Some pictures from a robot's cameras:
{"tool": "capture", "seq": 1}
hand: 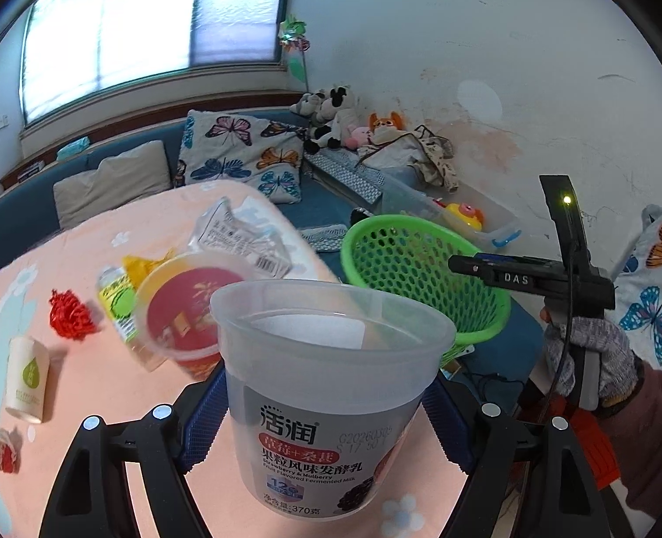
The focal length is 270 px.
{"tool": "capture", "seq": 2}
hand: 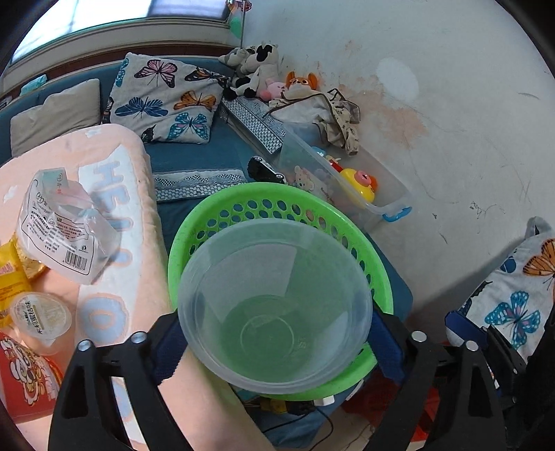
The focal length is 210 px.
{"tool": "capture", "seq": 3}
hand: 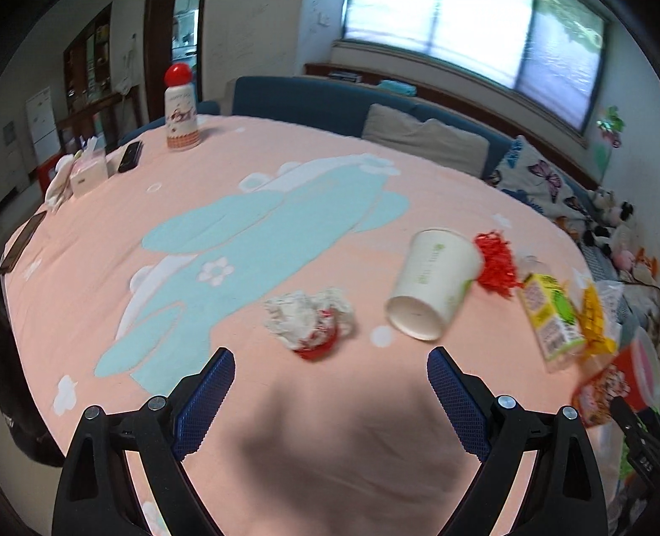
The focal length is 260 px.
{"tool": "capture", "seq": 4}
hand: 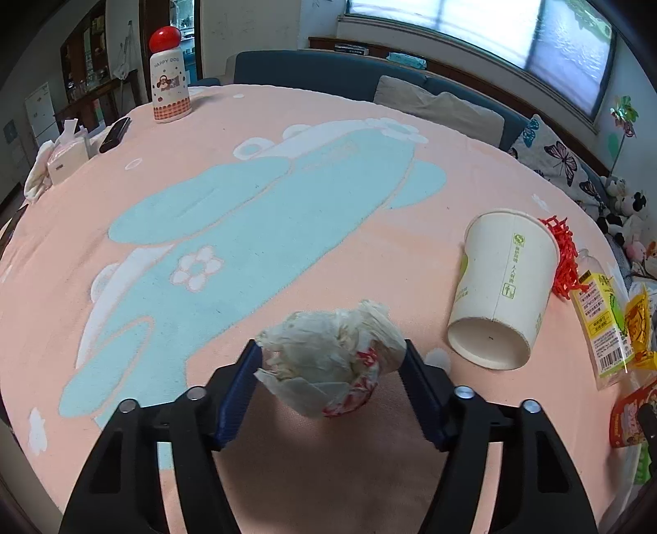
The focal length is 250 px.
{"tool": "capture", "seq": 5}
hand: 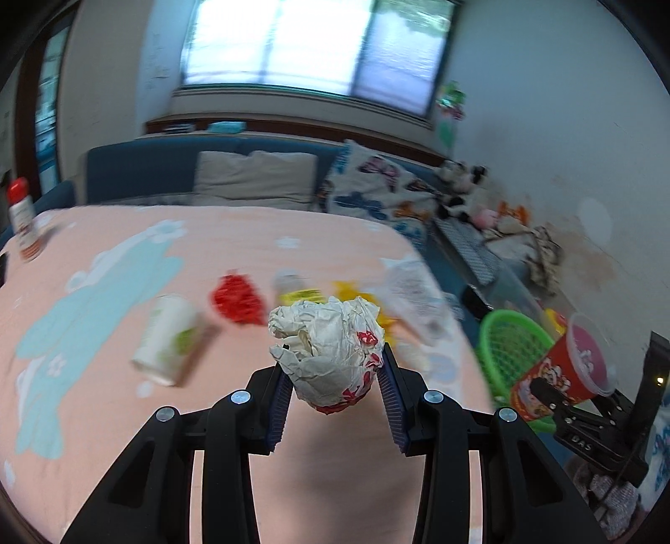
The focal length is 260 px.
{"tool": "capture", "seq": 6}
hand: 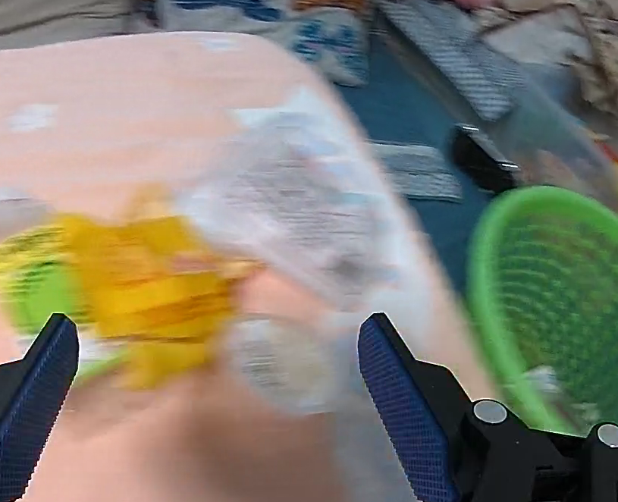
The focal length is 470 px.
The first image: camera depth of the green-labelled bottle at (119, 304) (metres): 0.215
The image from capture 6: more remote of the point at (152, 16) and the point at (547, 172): point at (152, 16)
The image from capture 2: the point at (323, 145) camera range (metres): 0.789
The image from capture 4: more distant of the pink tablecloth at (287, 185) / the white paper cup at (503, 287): pink tablecloth
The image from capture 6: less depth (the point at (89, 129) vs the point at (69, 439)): point at (69, 439)
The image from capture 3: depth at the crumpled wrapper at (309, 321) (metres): 0.159
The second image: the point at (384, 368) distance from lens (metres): 0.067
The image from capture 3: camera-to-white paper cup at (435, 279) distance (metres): 0.184
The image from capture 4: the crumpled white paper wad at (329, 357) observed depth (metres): 0.091
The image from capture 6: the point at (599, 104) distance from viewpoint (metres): 0.812
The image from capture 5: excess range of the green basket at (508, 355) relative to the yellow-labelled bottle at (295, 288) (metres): 0.151
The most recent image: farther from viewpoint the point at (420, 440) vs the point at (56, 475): point at (56, 475)
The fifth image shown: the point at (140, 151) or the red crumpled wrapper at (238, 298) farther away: point at (140, 151)
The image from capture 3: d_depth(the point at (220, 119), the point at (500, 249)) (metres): 0.340
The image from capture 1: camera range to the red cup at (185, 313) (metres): 0.168
